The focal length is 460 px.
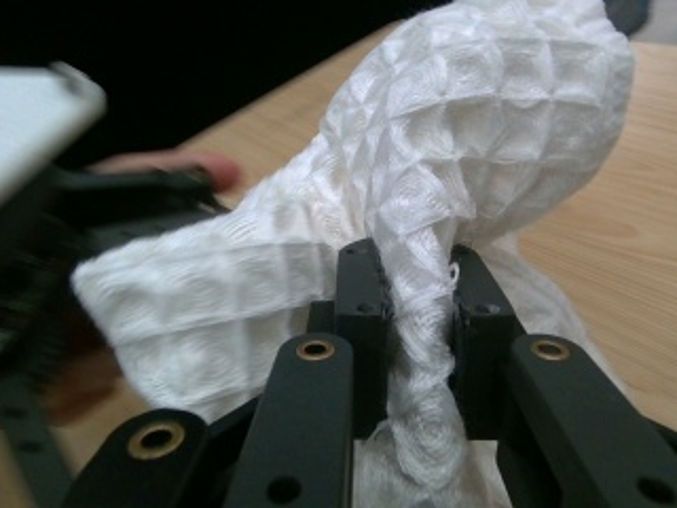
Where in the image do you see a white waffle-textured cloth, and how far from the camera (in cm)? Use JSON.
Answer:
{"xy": [468, 136], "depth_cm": 9.1}

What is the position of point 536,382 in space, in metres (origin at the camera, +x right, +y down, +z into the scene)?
(0.027, 0.018, 0.062)

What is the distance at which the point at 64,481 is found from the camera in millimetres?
118

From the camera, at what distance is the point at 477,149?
0.09 metres

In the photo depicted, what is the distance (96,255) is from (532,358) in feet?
0.45

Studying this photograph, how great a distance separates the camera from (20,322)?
0.13 metres

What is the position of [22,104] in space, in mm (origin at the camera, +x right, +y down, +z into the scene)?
(-69, -33, 105)

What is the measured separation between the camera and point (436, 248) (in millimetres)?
88

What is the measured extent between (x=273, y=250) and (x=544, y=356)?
5.9cm

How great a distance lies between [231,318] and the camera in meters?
0.10

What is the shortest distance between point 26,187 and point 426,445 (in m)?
0.10

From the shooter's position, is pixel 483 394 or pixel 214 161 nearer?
pixel 483 394

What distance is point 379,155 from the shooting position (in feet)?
0.31

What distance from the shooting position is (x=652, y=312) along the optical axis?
222 mm

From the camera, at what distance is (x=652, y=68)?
0.38m

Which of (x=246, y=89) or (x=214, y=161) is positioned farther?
(x=246, y=89)
